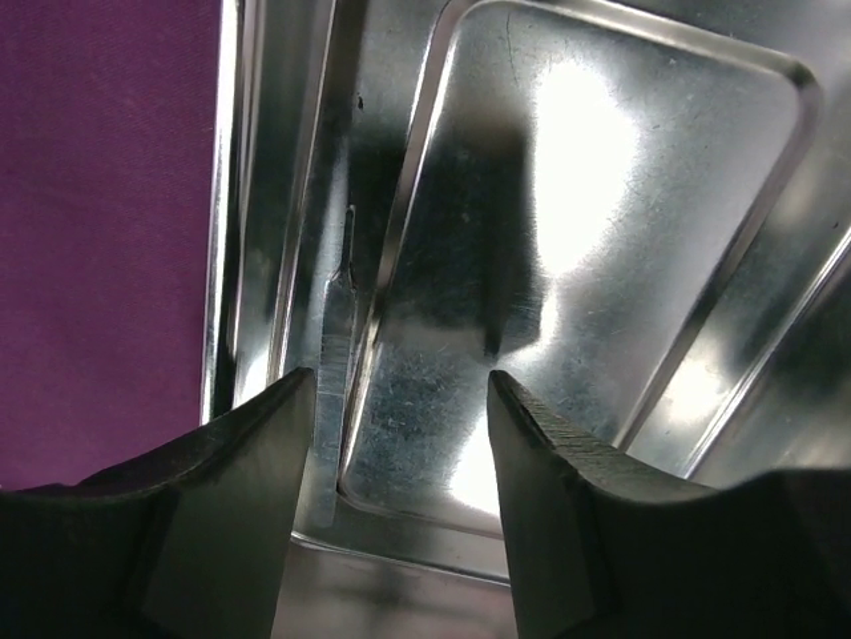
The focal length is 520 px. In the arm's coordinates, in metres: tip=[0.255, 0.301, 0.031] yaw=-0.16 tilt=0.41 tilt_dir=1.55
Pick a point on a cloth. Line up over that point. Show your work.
Cloth: at (108, 83)
Spot straight below the gripper: (403, 360)
Gap right in the picture ~ -0.072 m
Gap up in the picture ~ 0.078 m
Picture right, in the arm's axes = (cos(yaw), sin(yaw)) = (cos(-0.16), sin(-0.16)) = (0.987, -0.159)
Picture up, in the arm's axes = (-sin(yaw), cos(yaw)) = (0.159, 0.987)
Move = gap right * picture right + gap up * picture up = -0.072 * (0.987, -0.159) + 0.078 * (0.159, 0.987) = (-0.059, 0.088) m
New position = tip + move = (0.255, 0.301) + (-0.059, 0.088) = (0.196, 0.389) m
Length of the move = sqrt((-0.059)**2 + 0.088**2) = 0.106 m
Lined up already (within 0.02 m)? 0.106 >= 0.02, so no
